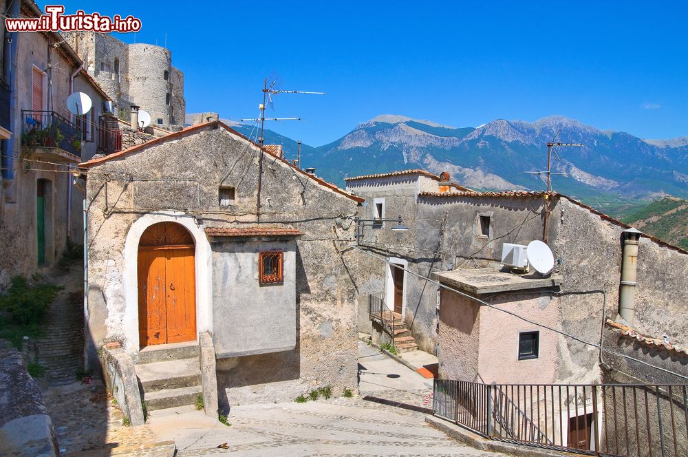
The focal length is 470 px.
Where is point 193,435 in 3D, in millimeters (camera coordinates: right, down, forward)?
(-2683, 3690, 8430)

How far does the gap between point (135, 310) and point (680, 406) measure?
42.2 feet

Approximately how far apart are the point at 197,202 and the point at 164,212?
0.73 metres

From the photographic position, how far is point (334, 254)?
12.0 metres

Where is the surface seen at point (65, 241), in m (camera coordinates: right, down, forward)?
(-9.75, 0.45, 16.52)

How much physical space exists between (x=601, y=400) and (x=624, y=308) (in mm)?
2737

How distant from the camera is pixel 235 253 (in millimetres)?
10367

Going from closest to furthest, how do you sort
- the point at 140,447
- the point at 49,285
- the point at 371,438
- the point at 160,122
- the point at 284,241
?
the point at 140,447 → the point at 371,438 → the point at 284,241 → the point at 49,285 → the point at 160,122

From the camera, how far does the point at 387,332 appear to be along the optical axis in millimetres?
19516

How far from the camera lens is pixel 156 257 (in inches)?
426

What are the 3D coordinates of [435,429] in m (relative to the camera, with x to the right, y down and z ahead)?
(1.94, 4.23, 9.97)

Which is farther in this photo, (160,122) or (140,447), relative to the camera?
(160,122)

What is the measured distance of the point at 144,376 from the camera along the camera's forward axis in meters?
9.73

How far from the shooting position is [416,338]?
19203 mm

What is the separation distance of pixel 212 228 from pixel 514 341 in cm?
780

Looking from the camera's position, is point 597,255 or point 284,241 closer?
point 284,241

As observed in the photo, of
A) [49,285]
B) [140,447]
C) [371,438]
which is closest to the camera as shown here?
[140,447]

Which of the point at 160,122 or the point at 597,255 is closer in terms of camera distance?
the point at 597,255

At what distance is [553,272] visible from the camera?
1297 cm

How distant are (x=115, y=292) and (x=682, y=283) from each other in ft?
51.4

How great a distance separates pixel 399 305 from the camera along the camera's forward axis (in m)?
20.9

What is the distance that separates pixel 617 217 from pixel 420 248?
62.3 meters

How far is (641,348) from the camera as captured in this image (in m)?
12.5
